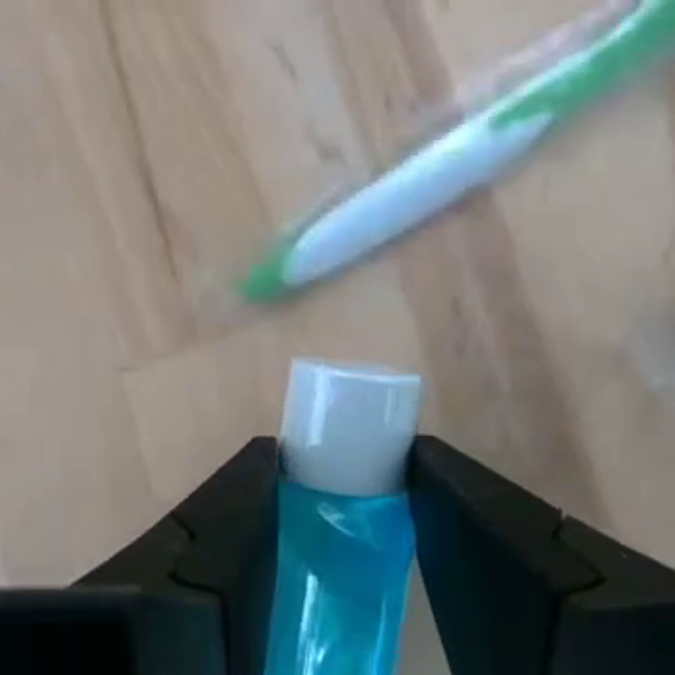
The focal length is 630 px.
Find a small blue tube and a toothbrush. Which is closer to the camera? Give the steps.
Small blue tube: pixel (345, 535), depth ≈ 9.7 cm
Toothbrush: pixel (465, 158), depth ≈ 12.6 cm
Comparison: 9.7 < 12.6
Closer: small blue tube
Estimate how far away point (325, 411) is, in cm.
9.7
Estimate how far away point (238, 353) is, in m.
0.14
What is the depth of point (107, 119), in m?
0.15
